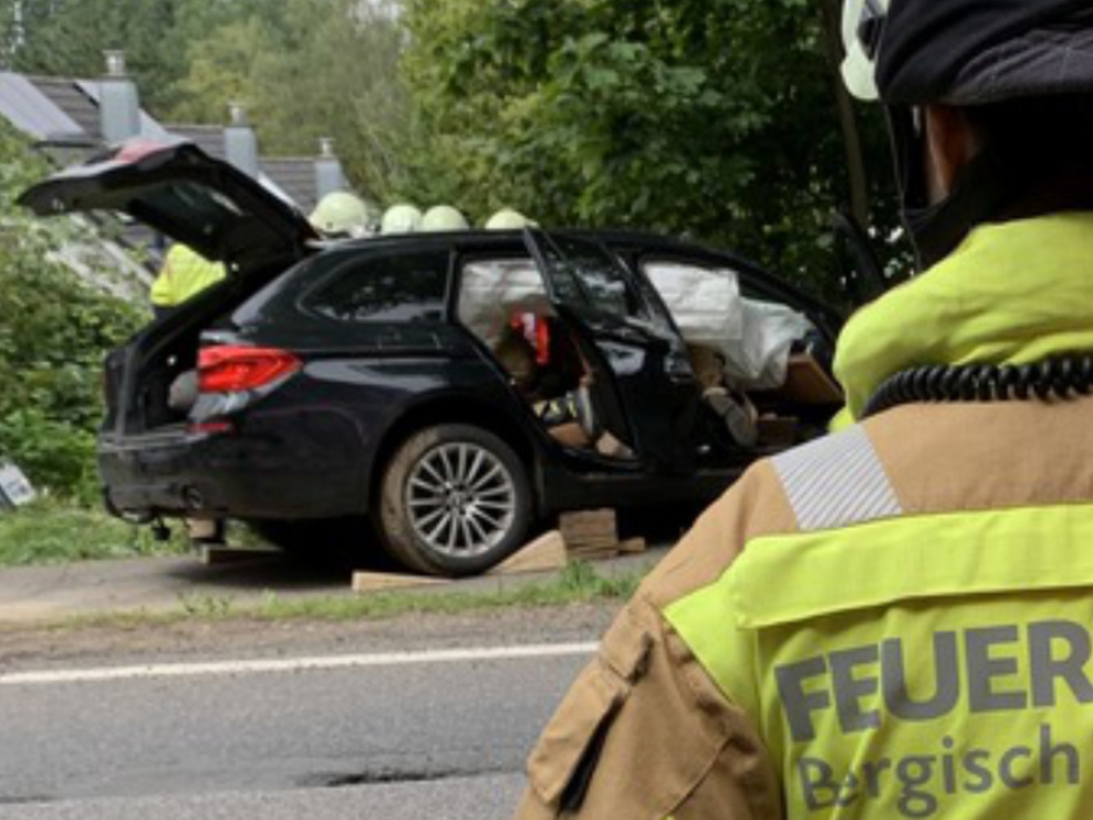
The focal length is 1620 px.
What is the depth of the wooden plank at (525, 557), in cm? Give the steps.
Edge pixels: (487, 573), (567, 550)
True span ≈ 40.6 cm
Span in the image = √((567 - 487)² + (573 - 550)²) = 83 px
Distance from the camera = focal length × true span / span in the image = 1620 × 40.6 / 83 = 792.4 cm
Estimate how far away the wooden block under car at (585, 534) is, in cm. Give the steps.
Edge pixels: (559, 531), (618, 531)
True span ≈ 29.9 cm
Span in the image = 618 - 559 = 59 px
Distance from the camera = focal length × true span / span in the image = 1620 × 29.9 / 59 = 821.0 cm
